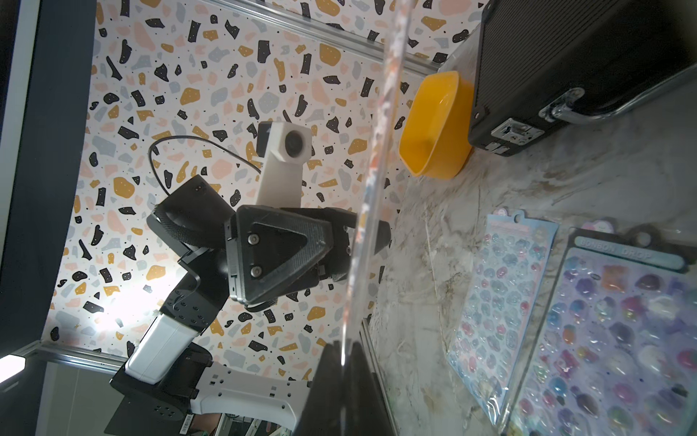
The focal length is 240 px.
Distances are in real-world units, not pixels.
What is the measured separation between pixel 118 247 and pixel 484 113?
99.5 centimetres

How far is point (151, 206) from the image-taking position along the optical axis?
2.435 ft

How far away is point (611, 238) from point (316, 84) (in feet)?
2.352

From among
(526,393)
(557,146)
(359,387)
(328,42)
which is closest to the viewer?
(359,387)

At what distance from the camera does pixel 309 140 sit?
0.219 metres

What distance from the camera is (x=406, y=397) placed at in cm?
41.5

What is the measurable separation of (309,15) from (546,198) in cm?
71.8

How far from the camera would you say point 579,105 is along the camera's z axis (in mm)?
205

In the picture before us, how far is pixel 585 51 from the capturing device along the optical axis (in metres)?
0.175

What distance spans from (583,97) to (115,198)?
3.393ft

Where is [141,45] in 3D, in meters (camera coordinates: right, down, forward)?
(-0.573, -0.454, 0.692)

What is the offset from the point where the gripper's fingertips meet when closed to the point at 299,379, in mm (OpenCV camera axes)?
(-148, 458, 726)

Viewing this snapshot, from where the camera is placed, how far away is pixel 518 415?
0.215 meters

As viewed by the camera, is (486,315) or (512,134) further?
(486,315)

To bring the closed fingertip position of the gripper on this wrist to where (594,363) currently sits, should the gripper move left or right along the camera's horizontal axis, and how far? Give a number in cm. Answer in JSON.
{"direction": "right", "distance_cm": 17.7}

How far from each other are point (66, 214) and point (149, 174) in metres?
0.234

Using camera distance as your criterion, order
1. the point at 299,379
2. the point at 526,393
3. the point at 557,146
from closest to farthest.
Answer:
1. the point at 526,393
2. the point at 557,146
3. the point at 299,379

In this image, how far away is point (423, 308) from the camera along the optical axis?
0.433 meters

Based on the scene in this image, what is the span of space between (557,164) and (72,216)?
3.762ft

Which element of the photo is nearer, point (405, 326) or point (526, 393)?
point (526, 393)

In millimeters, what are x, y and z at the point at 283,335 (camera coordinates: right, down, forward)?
(-196, 360, 799)

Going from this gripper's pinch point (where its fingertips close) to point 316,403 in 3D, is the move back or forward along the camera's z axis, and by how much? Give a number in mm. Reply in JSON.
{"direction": "back", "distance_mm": 30}

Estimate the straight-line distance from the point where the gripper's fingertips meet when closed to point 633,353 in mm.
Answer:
196

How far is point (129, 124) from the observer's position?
2.347 ft

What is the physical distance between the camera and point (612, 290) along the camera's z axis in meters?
0.173

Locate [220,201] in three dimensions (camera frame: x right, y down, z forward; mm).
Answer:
(-125, -15, 248)

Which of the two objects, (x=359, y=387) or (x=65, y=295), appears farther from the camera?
(x=65, y=295)
